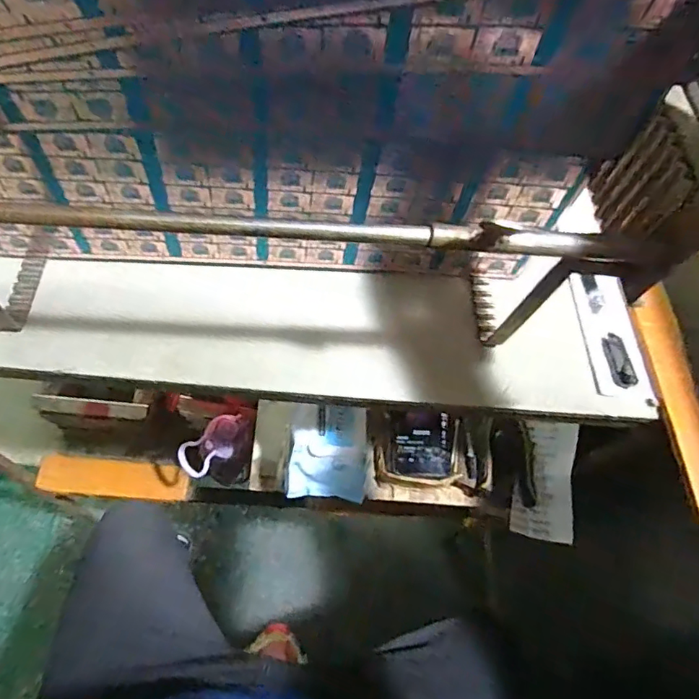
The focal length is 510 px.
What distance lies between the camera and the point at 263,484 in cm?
65.8

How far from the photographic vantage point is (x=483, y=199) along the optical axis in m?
0.43

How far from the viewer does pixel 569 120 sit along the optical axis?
13.72 inches

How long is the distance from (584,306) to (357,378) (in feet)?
0.80

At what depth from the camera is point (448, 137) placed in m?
0.37

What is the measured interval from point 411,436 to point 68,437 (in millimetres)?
619

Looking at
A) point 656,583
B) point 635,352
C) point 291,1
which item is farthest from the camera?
point 656,583

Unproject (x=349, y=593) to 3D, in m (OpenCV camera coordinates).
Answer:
(-0.009, 0.553, 1.180)

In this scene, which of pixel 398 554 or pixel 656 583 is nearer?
pixel 656 583

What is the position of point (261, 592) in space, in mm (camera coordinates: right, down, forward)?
(-198, 520, 1096)

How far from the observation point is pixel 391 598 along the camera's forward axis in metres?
1.18

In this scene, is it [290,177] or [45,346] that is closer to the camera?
[290,177]

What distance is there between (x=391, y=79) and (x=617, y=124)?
158mm

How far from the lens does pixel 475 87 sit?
323 mm

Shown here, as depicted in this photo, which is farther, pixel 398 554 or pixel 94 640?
pixel 398 554

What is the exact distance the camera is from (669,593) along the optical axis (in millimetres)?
634

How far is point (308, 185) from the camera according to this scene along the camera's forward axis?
16.12 inches

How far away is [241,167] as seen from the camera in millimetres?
392

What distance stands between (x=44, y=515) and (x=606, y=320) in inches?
46.70

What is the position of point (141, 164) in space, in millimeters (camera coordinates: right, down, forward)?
(-164, -145, 380)

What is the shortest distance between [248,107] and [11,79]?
0.15 meters

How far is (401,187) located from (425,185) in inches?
0.78

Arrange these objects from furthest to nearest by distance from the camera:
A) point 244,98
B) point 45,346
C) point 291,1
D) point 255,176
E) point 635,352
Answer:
point 635,352
point 45,346
point 255,176
point 244,98
point 291,1
